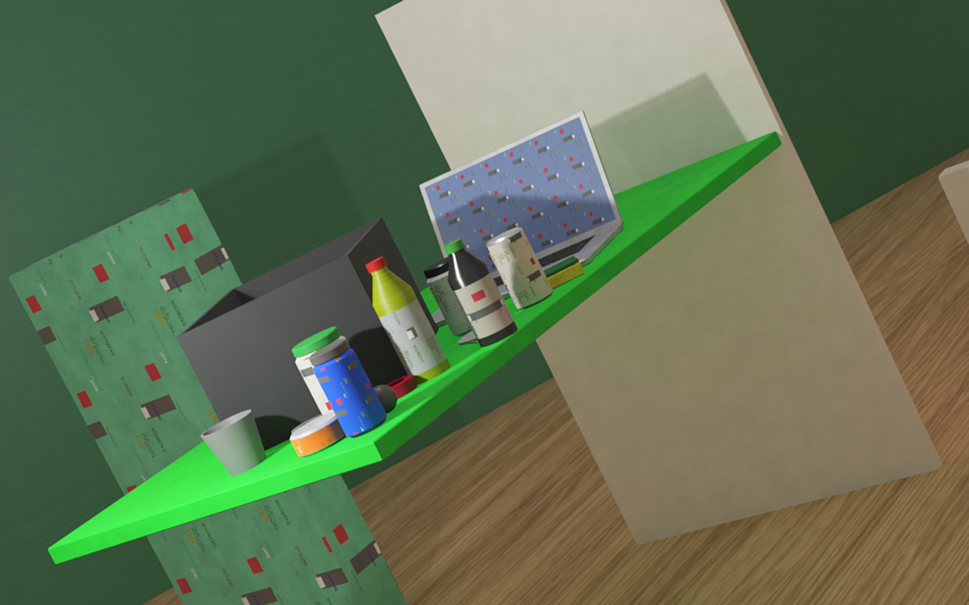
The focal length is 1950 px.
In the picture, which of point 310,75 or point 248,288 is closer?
point 248,288

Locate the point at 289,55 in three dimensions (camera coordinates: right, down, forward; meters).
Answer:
(-0.635, -0.805, 6.352)

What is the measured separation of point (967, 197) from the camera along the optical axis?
3902 millimetres

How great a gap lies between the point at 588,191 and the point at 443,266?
1.503ft

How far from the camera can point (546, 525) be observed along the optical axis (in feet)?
15.984

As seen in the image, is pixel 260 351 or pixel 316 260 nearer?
pixel 260 351

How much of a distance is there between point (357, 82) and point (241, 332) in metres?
3.488

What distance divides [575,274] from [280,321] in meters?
0.516

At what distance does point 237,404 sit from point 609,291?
4.237 ft

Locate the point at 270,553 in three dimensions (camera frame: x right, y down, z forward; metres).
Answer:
(-0.499, 0.588, 4.553)

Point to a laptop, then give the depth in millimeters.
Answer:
[531,197], 3579 millimeters

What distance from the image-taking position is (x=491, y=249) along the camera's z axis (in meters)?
3.145

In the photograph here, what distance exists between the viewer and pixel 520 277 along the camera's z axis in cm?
314.0

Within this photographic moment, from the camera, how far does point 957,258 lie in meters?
5.496

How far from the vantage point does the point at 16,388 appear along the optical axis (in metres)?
6.144

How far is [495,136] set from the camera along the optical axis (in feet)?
13.567

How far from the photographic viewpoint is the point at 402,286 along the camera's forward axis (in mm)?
2938

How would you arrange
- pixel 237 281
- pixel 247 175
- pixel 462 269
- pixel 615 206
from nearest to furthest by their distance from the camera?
pixel 462 269 → pixel 615 206 → pixel 237 281 → pixel 247 175
